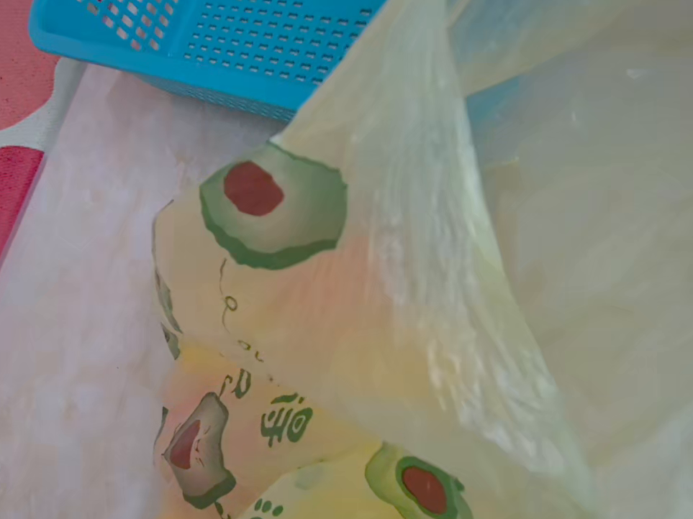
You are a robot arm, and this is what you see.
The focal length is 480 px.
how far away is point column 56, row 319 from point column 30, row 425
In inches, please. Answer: 3.5 inches
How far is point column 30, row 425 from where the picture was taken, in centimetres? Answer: 37.7 centimetres
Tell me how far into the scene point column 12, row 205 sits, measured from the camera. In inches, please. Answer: 18.8 inches
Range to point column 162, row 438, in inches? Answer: 12.6 inches
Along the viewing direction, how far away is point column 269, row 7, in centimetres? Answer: 40.2 centimetres
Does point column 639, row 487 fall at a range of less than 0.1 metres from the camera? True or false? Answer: False
